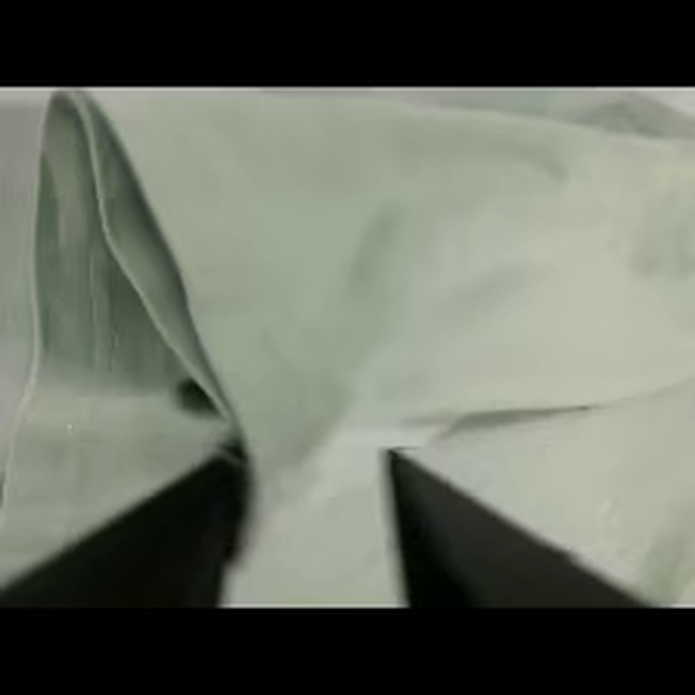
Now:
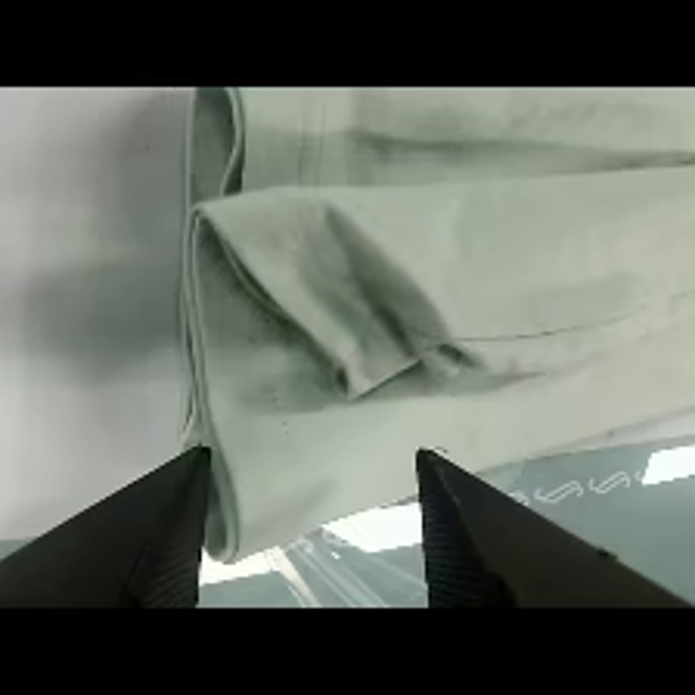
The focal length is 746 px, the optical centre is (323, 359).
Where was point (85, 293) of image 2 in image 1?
out of view
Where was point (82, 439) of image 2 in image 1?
out of view
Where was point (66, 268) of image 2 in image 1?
out of view
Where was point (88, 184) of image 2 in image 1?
out of view
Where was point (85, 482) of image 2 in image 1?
out of view
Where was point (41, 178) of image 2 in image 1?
out of view
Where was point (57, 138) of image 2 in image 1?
out of view
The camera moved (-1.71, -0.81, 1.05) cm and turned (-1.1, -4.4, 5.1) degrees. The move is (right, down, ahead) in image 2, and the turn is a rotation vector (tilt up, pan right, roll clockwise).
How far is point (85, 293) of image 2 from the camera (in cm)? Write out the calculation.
Match in image 1: out of view, so can't triangulate
Depth ≈ 17.5 cm
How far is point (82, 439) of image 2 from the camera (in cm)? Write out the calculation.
Match in image 1: out of view, so can't triangulate
Depth ≈ 18.2 cm
